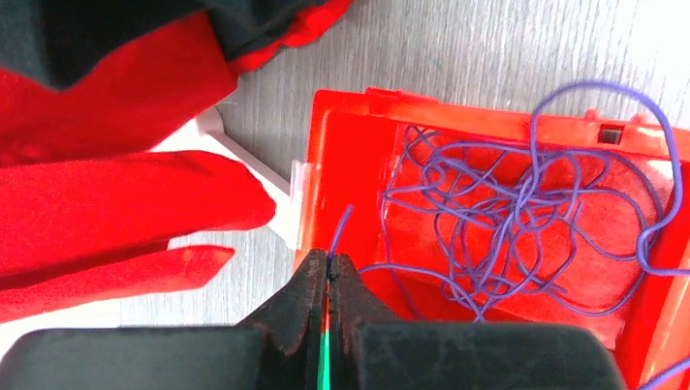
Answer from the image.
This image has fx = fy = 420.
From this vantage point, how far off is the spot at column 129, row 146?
It's 215 mm away.
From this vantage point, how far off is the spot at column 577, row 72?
It's 210 mm away.
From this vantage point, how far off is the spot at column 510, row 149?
It's 218 mm away.
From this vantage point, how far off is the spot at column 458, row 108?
It's 166 mm away.
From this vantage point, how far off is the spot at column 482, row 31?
It's 230 mm away.
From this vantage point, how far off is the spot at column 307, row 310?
It's 90 mm away.
